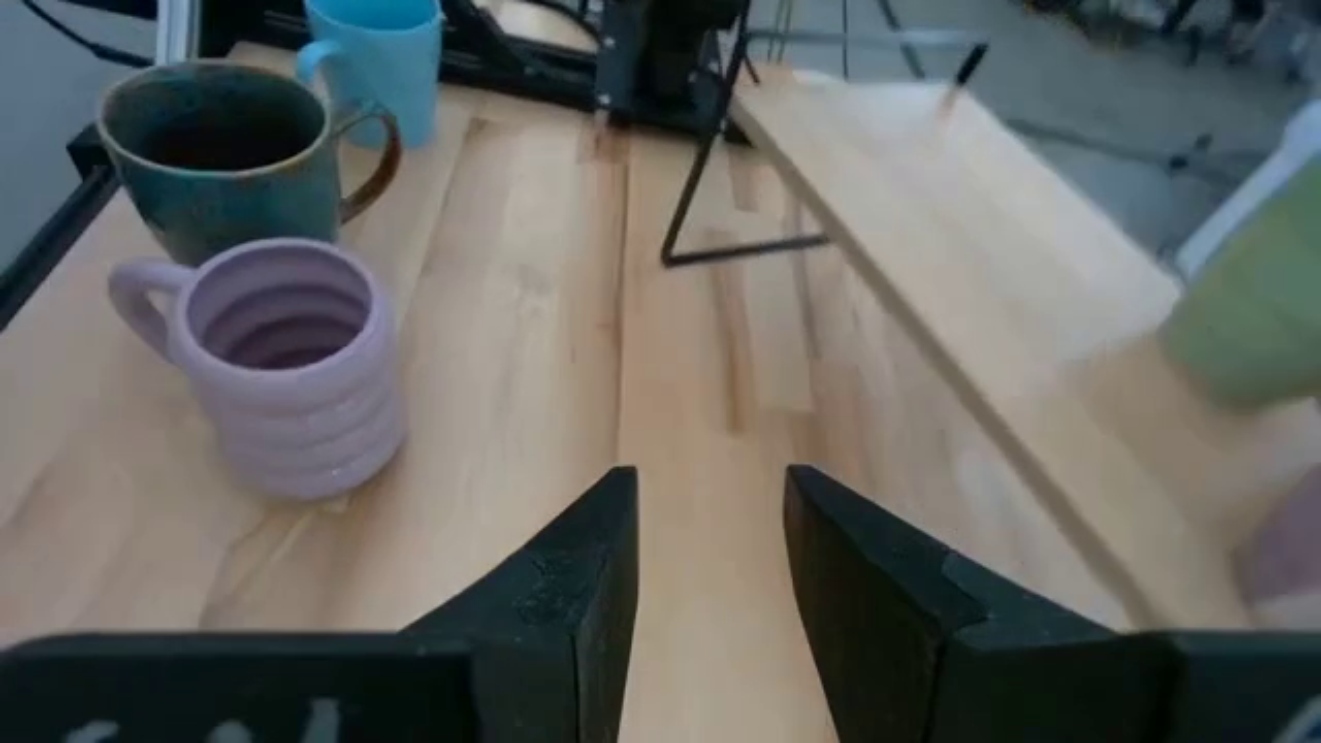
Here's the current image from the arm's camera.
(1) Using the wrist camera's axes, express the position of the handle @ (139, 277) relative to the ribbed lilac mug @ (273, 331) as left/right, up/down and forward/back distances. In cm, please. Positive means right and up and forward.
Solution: -3.4, 2.0, -4.3
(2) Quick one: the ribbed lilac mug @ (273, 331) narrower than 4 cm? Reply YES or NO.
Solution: NO
